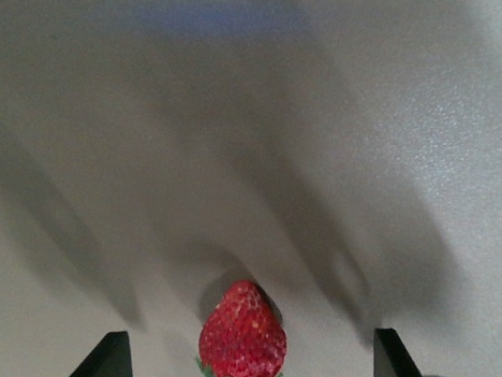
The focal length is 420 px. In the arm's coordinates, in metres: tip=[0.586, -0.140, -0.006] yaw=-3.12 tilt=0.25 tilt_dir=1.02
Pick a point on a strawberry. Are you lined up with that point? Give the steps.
Strawberry: at (241, 338)
Spot straight below the gripper: (253, 349)
Error right in the picture ~ 0.000 m
Error up in the picture ~ 0.020 m
Picture right, in the arm's axes = (cos(yaw), sin(yaw)) = (cos(-3.12), sin(-3.12)) = (-1.000, -0.022)
Picture up, in the arm's axes = (-sin(yaw), cos(yaw)) = (0.022, -1.000)
Move = error right * picture right + error up * picture up = 0.000 * (-1.000, -0.022) + 0.020 * (0.022, -1.000) = (0.000, -0.020) m
Goal = tip + move = (0.586, -0.140) + (0.000, -0.020) = (0.586, -0.160) m
Distance to move = sqrt(0.000**2 + (-0.020)**2) = 0.02000 m
Lined up (within 0.02 m)? 0.02000 >= 0.02, so no
